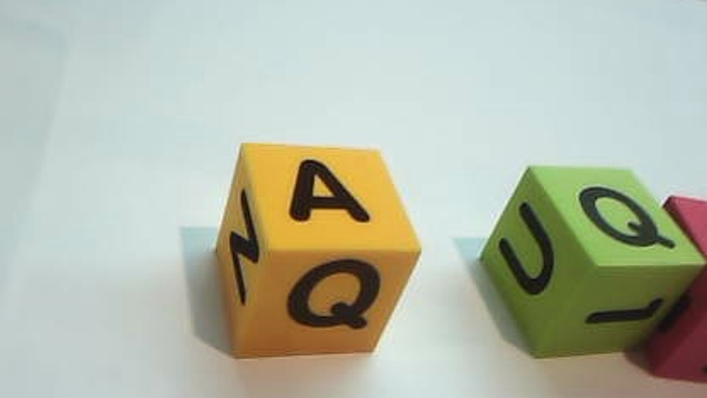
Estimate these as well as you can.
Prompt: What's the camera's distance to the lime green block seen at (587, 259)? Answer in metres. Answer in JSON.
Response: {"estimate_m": 0.260}

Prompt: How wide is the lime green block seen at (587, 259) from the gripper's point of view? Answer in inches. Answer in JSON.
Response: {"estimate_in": 2.7}

